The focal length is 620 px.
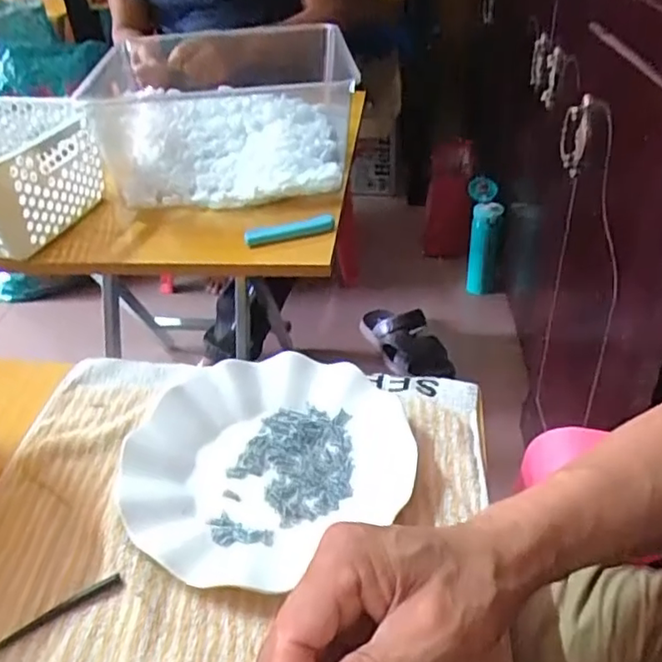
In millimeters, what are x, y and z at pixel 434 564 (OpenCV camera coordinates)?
(42, 95, 252)

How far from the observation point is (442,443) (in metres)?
0.42

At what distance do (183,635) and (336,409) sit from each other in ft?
0.57

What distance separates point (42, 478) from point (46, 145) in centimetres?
37.6

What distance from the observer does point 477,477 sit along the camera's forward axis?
0.40 metres

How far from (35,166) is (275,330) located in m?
0.67

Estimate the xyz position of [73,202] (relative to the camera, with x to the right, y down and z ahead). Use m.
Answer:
(-0.294, -0.147, 0.711)

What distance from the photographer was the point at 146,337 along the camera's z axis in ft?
4.20

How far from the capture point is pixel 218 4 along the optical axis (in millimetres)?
1376

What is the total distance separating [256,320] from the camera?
1231 millimetres

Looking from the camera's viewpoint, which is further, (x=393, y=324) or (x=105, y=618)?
(x=393, y=324)

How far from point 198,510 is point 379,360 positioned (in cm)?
93.7

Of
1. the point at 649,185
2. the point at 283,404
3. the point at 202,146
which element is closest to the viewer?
the point at 283,404

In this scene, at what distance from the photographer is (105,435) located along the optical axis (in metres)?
0.44

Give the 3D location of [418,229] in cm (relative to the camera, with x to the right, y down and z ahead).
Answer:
(22.3, -25.7, 157.4)

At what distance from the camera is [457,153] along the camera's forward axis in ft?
4.68

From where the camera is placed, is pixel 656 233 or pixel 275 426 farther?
pixel 656 233

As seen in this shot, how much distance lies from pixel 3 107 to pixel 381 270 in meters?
1.03

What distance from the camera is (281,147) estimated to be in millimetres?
797

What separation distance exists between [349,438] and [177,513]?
12.1cm

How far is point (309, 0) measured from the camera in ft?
3.98

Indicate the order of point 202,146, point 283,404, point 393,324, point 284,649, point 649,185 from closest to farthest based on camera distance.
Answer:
point 284,649, point 283,404, point 649,185, point 202,146, point 393,324

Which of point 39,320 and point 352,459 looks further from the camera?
point 39,320
